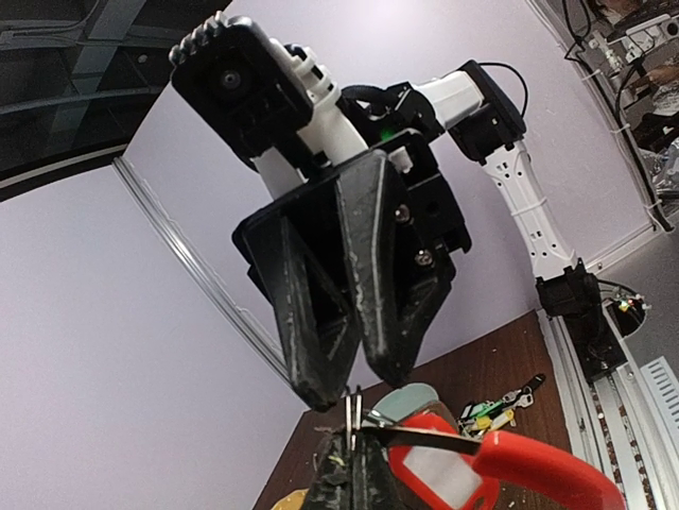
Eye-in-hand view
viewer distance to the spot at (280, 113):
117 millimeters
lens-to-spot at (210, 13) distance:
2511 millimeters
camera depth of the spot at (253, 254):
133 millimeters
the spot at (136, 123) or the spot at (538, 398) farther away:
The spot at (136, 123)
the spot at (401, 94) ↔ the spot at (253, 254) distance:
190 millimeters
